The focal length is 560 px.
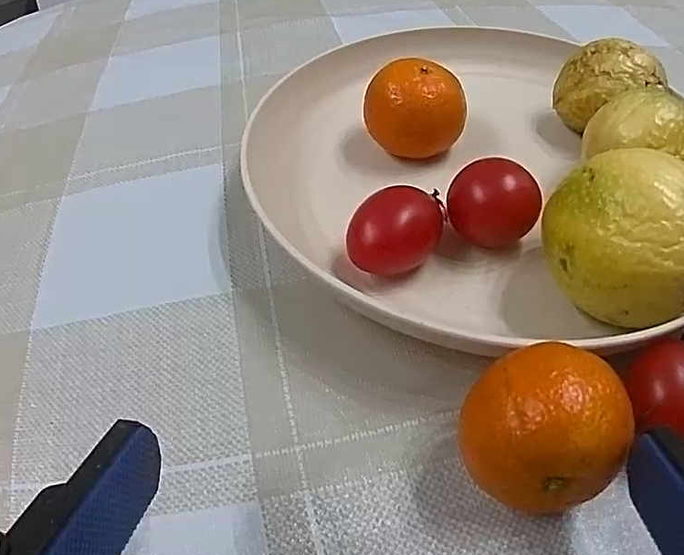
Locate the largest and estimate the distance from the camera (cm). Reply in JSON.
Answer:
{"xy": [629, 235], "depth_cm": 15.3}

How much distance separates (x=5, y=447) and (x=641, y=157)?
24.4 cm

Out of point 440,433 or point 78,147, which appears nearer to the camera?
point 440,433

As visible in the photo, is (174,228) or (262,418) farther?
(174,228)

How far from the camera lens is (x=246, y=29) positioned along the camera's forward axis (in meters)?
0.40

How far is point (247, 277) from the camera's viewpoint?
22.3 cm

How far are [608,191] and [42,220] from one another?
0.26 metres

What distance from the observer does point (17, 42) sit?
0.44 meters

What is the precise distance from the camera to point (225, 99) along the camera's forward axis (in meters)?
0.32

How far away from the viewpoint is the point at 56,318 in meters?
0.21

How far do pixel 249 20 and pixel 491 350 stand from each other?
35.3 centimetres

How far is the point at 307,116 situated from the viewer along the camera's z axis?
273 mm

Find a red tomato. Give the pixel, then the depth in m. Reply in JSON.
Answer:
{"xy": [668, 390], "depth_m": 0.145}

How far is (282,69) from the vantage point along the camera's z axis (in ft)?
1.14

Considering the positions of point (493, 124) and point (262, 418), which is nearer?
point (262, 418)

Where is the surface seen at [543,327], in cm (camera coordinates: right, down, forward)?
(7.3, 1.8, 19.4)

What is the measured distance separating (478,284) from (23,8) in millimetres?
2293

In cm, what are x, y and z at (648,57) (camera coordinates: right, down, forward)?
(15.3, -11.2, 23.6)

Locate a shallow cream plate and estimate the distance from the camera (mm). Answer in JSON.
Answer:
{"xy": [296, 129], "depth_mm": 265}

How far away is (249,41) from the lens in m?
0.38

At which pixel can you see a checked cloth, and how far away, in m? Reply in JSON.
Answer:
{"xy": [59, 256], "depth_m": 0.238}
